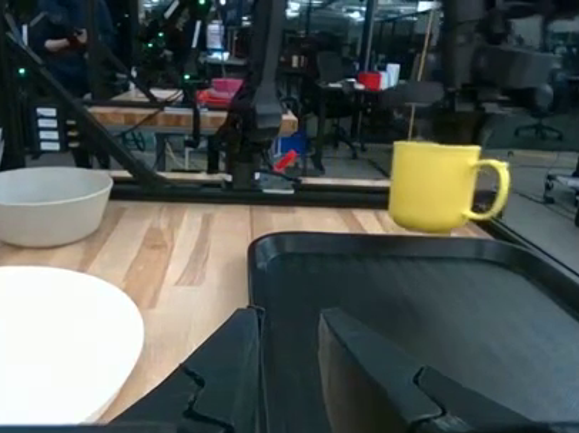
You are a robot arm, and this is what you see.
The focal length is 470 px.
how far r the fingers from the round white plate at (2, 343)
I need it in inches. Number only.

13.7

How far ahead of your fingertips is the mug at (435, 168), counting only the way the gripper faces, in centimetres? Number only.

36.1

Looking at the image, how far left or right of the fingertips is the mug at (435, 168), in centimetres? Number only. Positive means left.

-16.5

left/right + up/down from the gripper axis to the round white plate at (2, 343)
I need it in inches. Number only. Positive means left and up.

[8.6, -5.6]

